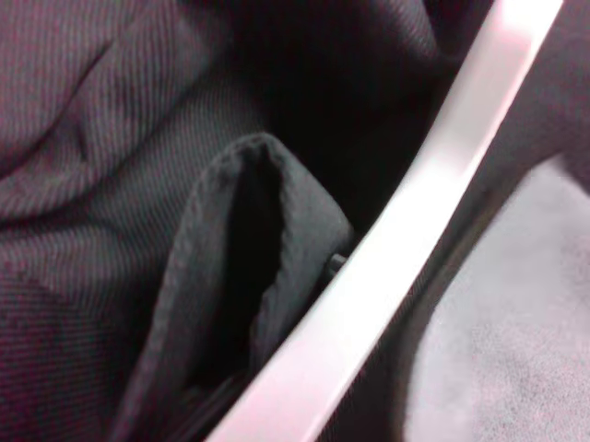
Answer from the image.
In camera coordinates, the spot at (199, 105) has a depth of 12.1cm.
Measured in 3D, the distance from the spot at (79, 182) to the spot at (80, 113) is 1.3cm.
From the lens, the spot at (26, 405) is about 9.8cm away.
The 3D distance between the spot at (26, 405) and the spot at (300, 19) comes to 8.7cm.
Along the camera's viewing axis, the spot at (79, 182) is 10.5cm out.
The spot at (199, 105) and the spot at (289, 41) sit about 2.3cm from each other.
